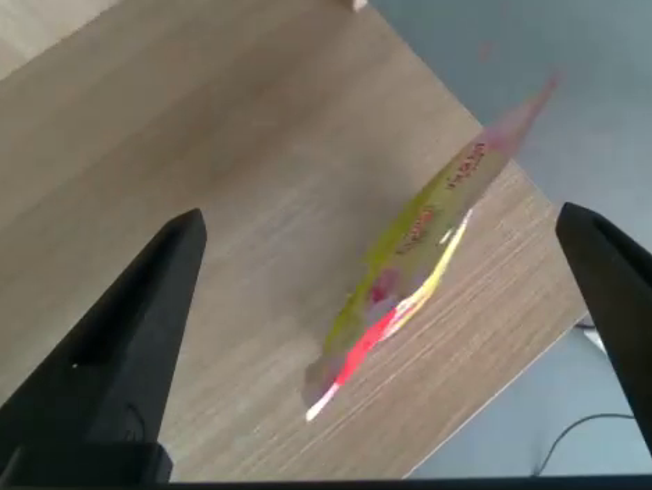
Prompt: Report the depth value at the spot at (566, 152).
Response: Roughly 1182 mm.

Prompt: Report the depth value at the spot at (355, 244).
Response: Roughly 387 mm.

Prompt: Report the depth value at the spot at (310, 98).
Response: Roughly 412 mm.

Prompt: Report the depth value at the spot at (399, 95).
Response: Roughly 413 mm.

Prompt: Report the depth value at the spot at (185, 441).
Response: Roughly 359 mm.

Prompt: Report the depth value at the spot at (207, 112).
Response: Roughly 408 mm.

